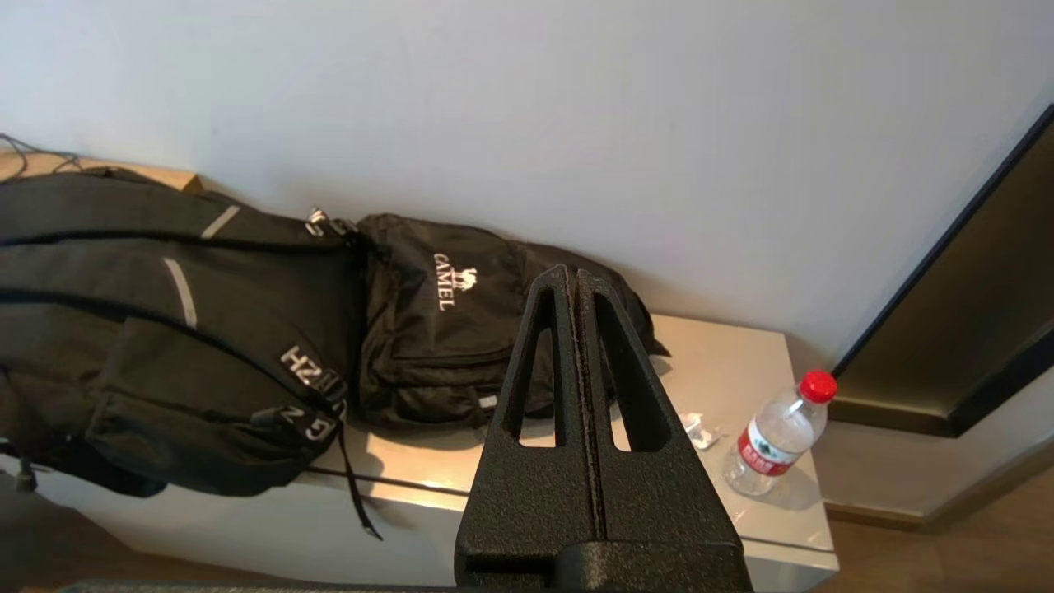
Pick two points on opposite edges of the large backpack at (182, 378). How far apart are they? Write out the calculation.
Actual size: about 30.8 cm
Opposite edges: (182, 193), (182, 485)
Size in pixels = 485 - 193 = 292 px
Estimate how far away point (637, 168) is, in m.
0.658
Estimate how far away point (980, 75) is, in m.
0.529
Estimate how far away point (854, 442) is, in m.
1.033
